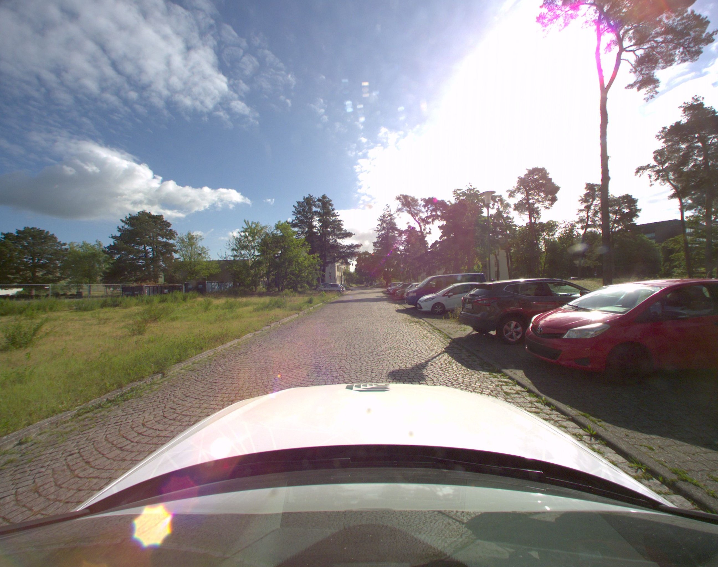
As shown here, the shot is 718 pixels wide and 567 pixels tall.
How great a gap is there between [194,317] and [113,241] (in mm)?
59013

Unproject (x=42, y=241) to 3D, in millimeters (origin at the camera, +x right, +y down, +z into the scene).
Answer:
(-77804, -9717, 64934)

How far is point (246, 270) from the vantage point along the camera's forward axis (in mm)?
34951

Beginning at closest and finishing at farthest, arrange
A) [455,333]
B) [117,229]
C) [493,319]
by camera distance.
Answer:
[493,319]
[455,333]
[117,229]

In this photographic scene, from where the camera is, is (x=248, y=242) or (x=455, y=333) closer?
(x=455, y=333)

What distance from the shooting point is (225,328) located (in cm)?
870

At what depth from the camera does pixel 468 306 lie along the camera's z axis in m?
7.33

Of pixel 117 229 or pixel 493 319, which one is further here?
pixel 117 229

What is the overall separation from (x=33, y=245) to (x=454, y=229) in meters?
92.2

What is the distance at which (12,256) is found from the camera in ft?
191

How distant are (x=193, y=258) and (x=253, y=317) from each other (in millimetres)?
59468

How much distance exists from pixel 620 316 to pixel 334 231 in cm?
5919

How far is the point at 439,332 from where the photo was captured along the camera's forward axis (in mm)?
8593

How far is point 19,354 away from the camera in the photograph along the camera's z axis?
6.48m

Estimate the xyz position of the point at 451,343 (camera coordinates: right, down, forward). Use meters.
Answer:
(2.26, 1.58, 6.94)

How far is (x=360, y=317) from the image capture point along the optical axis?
40.0 ft

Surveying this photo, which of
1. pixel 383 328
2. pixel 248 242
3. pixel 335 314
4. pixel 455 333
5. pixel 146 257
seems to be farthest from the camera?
pixel 146 257

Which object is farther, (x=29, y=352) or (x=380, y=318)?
(x=380, y=318)

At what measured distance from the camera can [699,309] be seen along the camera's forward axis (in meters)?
4.01

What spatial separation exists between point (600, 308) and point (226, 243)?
39860mm

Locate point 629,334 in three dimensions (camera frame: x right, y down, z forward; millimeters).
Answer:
(3899, 755, 3950)

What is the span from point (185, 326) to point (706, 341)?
43.1 feet

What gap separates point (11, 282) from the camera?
6030cm
